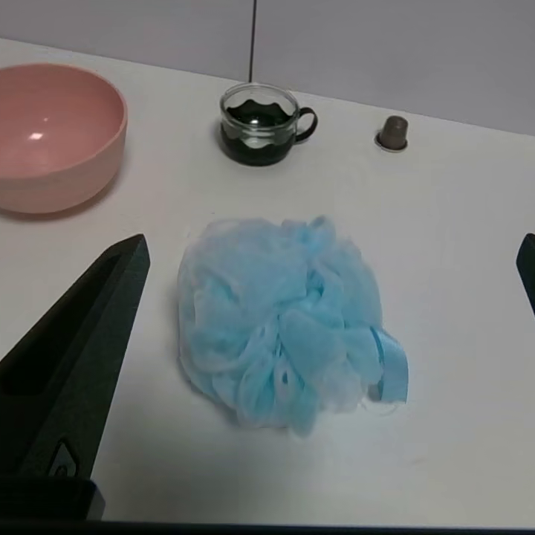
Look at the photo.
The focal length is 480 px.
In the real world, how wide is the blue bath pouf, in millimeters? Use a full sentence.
The width of the blue bath pouf is 121 mm.
